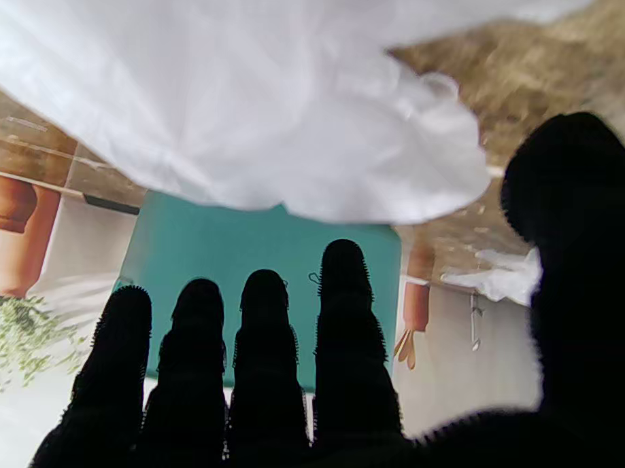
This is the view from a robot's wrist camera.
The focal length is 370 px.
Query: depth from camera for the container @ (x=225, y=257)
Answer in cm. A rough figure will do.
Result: Measured from the camera, the container @ (x=225, y=257) is 25 cm away.
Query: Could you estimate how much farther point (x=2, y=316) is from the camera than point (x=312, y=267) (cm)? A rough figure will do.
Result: From the camera, point (x=2, y=316) is more distant than point (x=312, y=267) by 17 cm.
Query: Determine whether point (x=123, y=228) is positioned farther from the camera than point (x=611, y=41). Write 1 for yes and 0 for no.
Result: 1
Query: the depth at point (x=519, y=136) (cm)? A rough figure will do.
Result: The depth of point (x=519, y=136) is 18 cm.
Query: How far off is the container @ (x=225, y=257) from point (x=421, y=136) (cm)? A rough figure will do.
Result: distance from point (x=421, y=136) to the container @ (x=225, y=257) is roughly 14 cm
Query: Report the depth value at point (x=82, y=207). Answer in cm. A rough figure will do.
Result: Measured from the camera, point (x=82, y=207) is 51 cm away.
